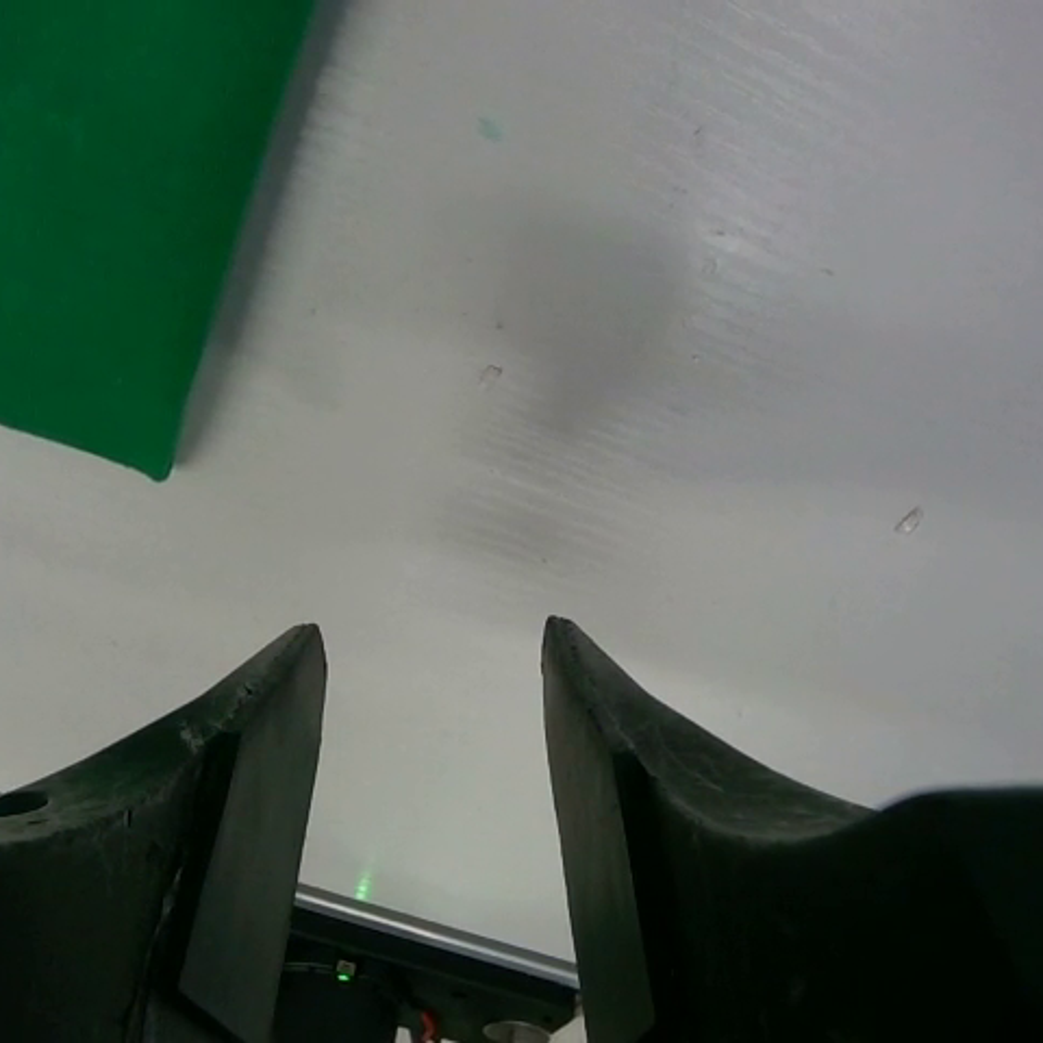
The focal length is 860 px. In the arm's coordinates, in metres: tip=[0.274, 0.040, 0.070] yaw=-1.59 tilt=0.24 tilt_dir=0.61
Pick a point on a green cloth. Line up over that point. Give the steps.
Green cloth: pixel (7, 185)
Spot straight below the gripper: (469, 477)
Offset right in the image ≈ -0.077 m
Offset up in the image ≈ 0.064 m
Image right, in the arm's axes = (cos(yaw), sin(yaw)) = (cos(-1.59), sin(-1.59)) = (-0.019, -1.000)
Image up, in the arm's axes = (-sin(yaw), cos(yaw)) = (1.000, -0.019)
Move = offset right × image right + offset up × image up = -0.077 × (-0.019, -1.000) + 0.064 × (1.000, -0.019) = (0.065, 0.076) m
New position = tip + move = (0.274, 0.040) + (0.065, 0.076) = (0.339, 0.116) m
Distance to move = √(0.065² + 0.076²) = 0.100 m
Lined up before moving (within 0.02 m)? 0.100 ≥ 0.02, so no
